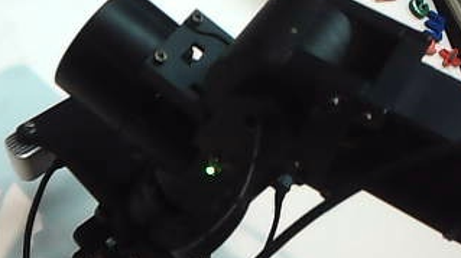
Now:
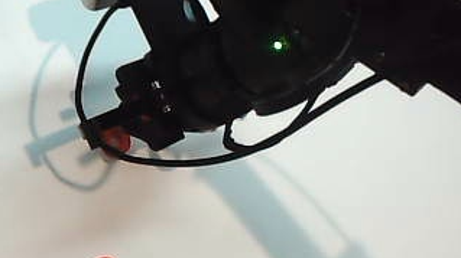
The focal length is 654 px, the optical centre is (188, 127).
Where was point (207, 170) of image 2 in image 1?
hidden
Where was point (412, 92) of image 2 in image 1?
moved
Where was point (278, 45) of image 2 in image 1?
moved
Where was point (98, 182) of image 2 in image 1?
hidden
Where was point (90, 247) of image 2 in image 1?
hidden
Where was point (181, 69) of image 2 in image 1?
moved
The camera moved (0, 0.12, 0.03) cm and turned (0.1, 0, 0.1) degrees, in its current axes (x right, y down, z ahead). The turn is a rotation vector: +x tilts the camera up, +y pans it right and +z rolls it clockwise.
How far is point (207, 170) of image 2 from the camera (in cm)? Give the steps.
In image 1: hidden, so can't triangulate
Estimated depth: about 53.2 cm
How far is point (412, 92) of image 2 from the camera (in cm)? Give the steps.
In image 1: it moved, so can't triangulate
Estimated depth: about 29.1 cm
